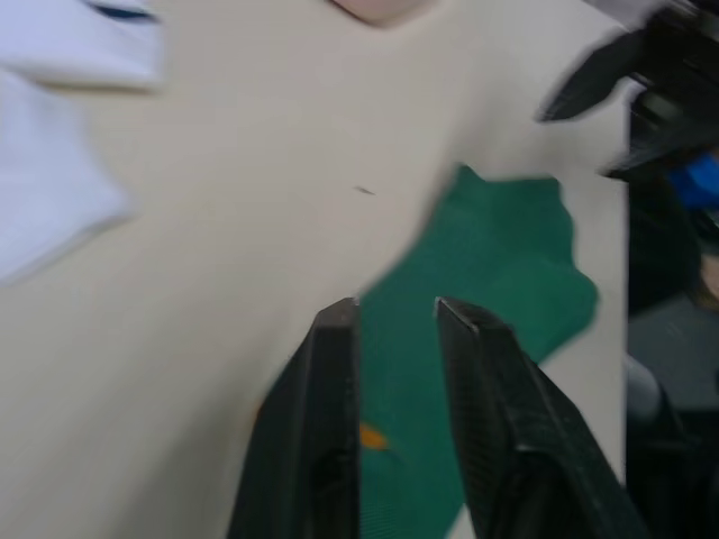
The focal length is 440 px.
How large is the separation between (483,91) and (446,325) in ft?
1.018

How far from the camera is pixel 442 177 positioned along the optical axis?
0.896 feet

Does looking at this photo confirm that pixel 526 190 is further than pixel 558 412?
Yes

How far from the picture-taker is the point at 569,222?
0.915ft

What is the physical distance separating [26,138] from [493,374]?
0.685ft

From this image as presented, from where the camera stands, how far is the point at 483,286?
0.741 ft

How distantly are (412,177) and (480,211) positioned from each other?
0.145 feet

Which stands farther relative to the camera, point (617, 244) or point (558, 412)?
point (617, 244)

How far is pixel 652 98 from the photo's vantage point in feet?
0.673

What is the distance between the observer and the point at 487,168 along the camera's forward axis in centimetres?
29.4

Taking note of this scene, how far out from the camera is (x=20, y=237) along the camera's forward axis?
0.530 feet

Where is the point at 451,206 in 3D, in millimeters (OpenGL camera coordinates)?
(52, 35, -250)

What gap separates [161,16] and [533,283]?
0.265 metres

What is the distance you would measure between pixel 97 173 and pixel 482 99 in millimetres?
273

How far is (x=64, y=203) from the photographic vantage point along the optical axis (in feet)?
0.572

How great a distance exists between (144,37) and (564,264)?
26.8 centimetres

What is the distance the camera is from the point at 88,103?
211 mm

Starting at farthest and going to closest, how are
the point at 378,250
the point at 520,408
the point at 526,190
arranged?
the point at 526,190 → the point at 378,250 → the point at 520,408

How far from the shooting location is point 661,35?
0.666 ft

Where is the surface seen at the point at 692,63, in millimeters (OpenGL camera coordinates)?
(152, 93, -200)

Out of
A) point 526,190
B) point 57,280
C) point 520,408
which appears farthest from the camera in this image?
point 526,190

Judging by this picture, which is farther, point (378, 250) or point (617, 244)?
point (617, 244)

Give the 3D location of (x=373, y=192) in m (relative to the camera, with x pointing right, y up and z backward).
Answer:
(0.008, 0.041, -0.245)
